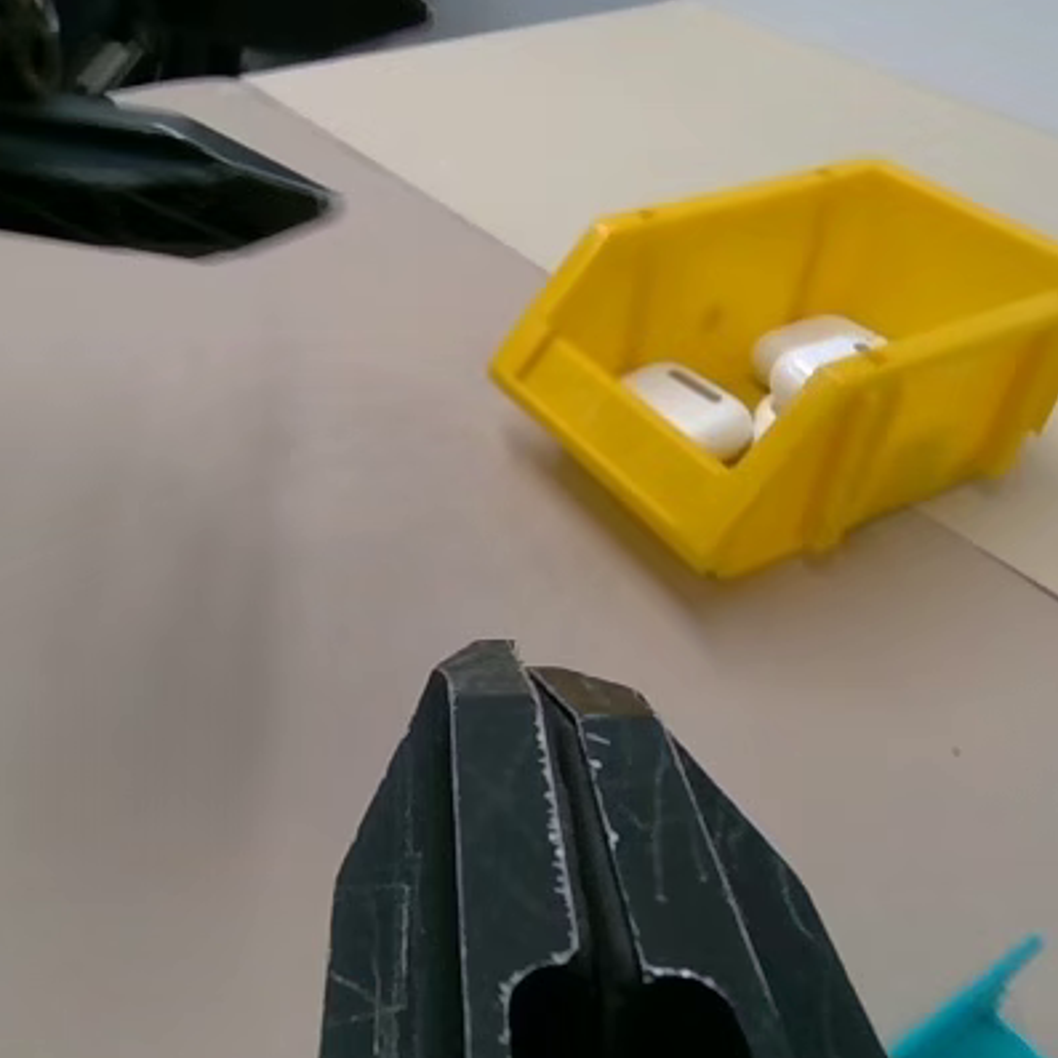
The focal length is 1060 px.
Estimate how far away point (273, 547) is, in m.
0.33
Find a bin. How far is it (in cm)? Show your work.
Position in the image: (960, 427)
Edges: (644, 212), (983, 475)
Apparent size = sqrt((983 - 644)^2 + (475 - 212)^2) = 429 px
True size: about 14.6 cm
Distance = focal length * true size / apparent size = 1060 * 14.6 / 429 = 36.1 cm
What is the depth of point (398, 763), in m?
0.07
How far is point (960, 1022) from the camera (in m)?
0.21
